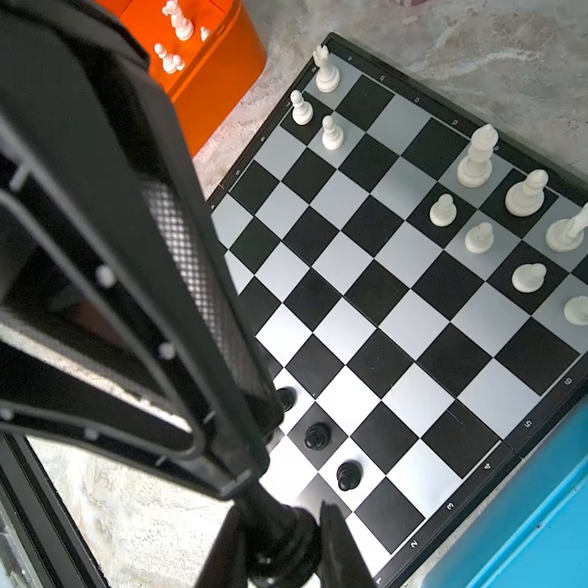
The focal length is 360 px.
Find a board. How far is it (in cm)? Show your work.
Location: (441, 368)
Edges: (245, 149), (549, 430)
Apparent span = √((549 − 245)² + (430 − 149)²) = 414 px
Real span ≈ 27.7 cm
Distance = focal length × real span ÷ apparent span = 360 × 27.7 ÷ 414 = 24.1 cm
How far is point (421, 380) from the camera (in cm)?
23.3
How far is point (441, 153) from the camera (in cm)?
24.5
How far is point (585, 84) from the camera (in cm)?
23.7
